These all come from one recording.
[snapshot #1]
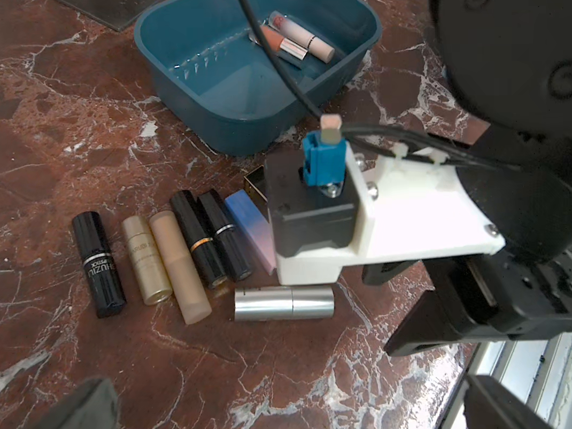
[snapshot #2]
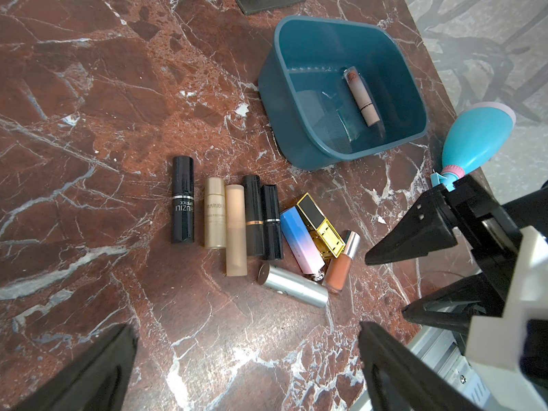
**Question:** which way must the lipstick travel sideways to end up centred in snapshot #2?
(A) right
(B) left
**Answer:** (A)

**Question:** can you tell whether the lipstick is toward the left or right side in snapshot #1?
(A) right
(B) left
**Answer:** (B)

